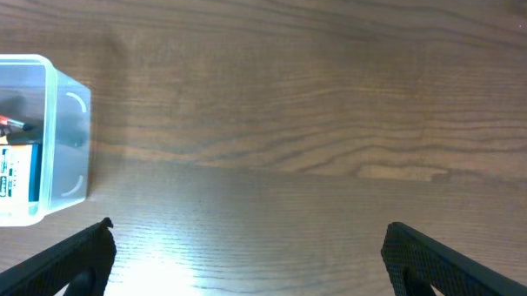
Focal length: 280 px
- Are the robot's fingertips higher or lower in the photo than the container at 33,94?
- In the photo, the robot's fingertips appear lower than the container at 33,94.
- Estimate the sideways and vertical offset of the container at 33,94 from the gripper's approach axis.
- Shift 305 millimeters left and 32 millimeters down.
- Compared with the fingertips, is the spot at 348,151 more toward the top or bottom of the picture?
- The spot at 348,151 is closer to the top edge than the fingertips.
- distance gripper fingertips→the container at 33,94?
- I'd put it at 440 millimeters.
